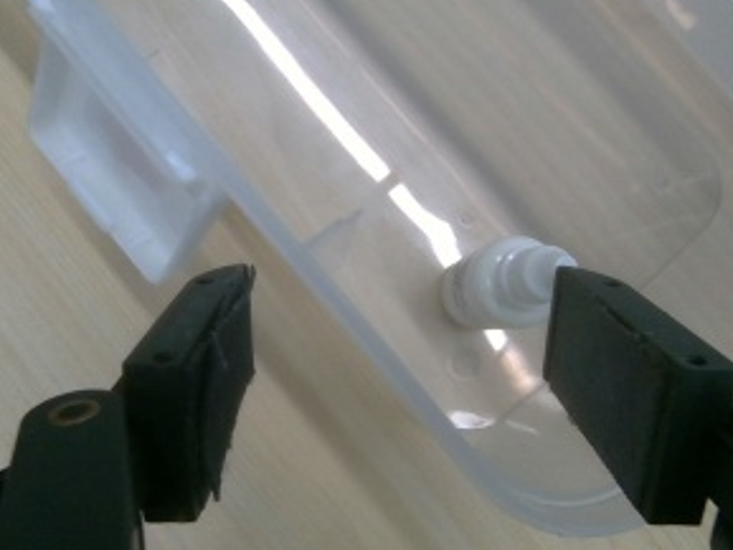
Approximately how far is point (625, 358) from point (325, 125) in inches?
7.10

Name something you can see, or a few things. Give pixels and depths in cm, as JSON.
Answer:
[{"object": "small white bottle", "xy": [503, 280], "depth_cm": 17.9}]

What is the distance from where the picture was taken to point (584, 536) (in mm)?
226

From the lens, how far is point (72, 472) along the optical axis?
5.6 centimetres

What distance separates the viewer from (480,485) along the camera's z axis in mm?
225

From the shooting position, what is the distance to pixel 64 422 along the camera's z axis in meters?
0.064

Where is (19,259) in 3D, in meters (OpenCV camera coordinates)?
(-0.141, -0.006, 0.217)

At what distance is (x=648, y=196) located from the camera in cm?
24.6

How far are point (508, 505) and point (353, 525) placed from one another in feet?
0.206

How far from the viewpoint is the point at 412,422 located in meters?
0.225

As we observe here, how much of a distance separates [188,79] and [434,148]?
0.359 ft

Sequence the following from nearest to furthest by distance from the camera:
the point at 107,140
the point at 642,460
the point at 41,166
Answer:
the point at 642,460 < the point at 107,140 < the point at 41,166

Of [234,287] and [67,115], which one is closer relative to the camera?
[234,287]

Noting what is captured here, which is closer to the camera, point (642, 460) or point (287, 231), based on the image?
point (642, 460)

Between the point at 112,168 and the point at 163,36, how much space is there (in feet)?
0.305

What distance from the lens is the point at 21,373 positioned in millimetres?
213

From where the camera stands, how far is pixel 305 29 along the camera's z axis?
23.9 cm

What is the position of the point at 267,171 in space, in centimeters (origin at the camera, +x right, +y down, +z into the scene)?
(-4.2, -4.4, 23.0)
